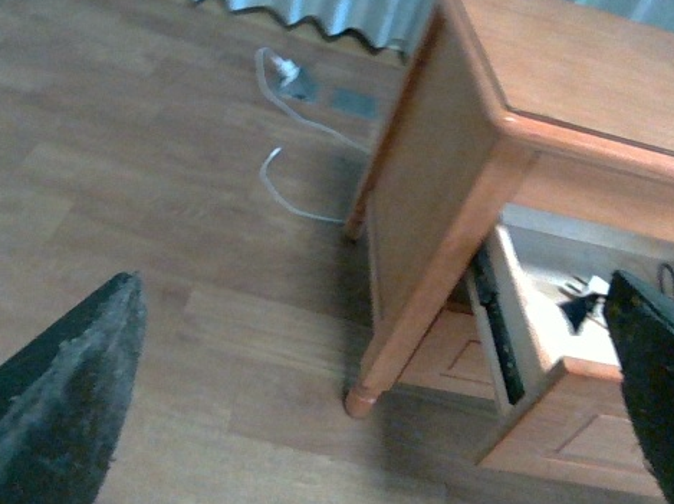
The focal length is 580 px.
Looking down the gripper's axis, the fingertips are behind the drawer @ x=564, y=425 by 201 millimeters.
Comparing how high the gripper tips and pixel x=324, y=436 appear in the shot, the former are higher.
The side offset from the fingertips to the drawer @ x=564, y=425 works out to 182 millimeters to the right.
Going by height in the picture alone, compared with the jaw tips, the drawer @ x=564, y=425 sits lower.
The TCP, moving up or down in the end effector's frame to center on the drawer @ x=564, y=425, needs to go 303 millimeters down.
